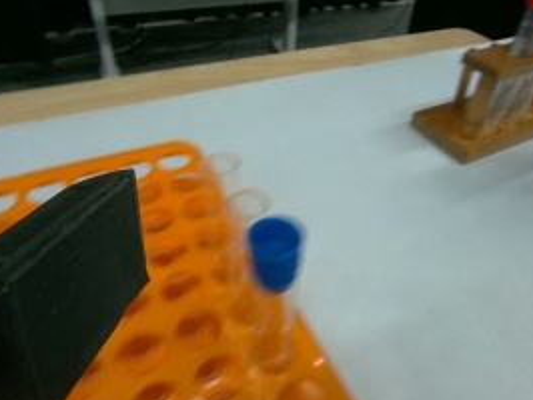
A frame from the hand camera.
Question: How wide must the gripper open to fit around the blue cap located at 275,233 in metres? Answer in JSON.
Answer: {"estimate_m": 0.013}

Question: Let me know the length of the blue cap located at 275,233. Use metres. Answer in JSON.
Answer: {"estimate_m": 0.022}

